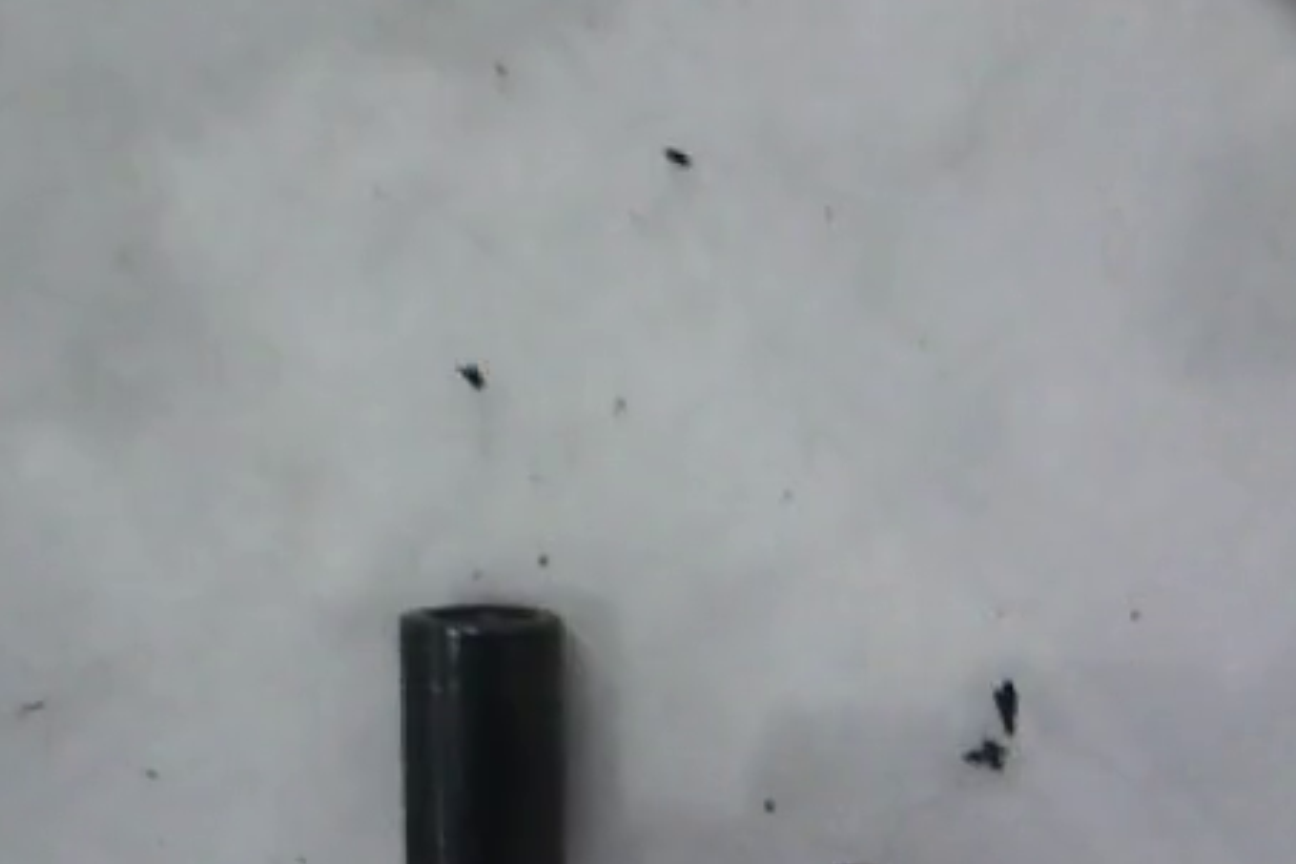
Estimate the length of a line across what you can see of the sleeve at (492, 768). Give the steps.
True size ≈ 1.8 cm
Endpoints: (404, 768), (565, 768)
Size in pixels = 565 − 404 = 161 px
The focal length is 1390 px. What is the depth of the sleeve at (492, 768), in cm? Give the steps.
Depth = focal length × true size ÷ size in pixels = 1390 × 1.8 ÷ 161 = 15.5 cm
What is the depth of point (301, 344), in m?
0.16
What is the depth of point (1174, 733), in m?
0.15
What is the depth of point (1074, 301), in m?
0.15
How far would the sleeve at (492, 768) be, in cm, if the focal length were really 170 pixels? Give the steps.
Depth = focal length × true size ÷ size in pixels = 170 × 1.8 ÷ 161 = 1.9 cm
